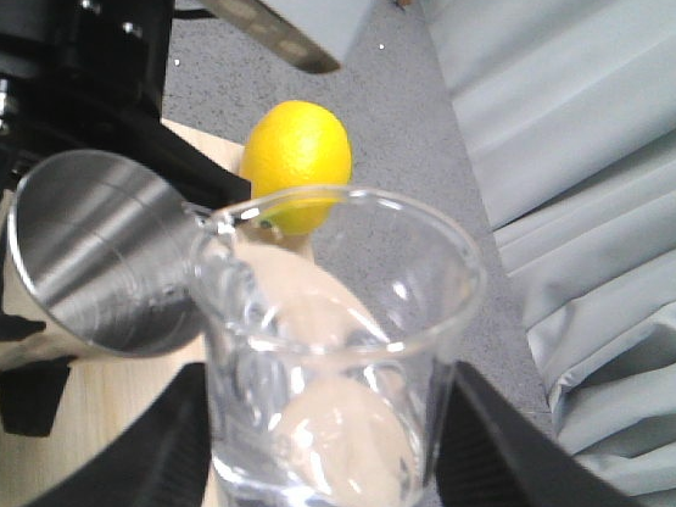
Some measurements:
Operator: Give me the range from the camera to the point at (63, 367). Report lengths in inches. Format: JSON
Robot: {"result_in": 6.0}
Operator: What's the depth of the lemon at (294, 166) in this frame? Report lengths in inches. Format: JSON
Robot: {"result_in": 12.9}
Operator: What is the depth value of the point at (311, 251)? Report lengths in inches. Format: JSON
Robot: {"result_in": 5.0}
Operator: So which is further, the point at (255, 134) or the point at (510, 324)? Format: JSON
Robot: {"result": "point at (510, 324)"}
Operator: the depth at the point at (457, 412)? Report lengths in inches. Format: JSON
Robot: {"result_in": 4.1}
Operator: Is the point at (319, 5) in excess of 9 inches from the lens? Format: JSON
Robot: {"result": false}
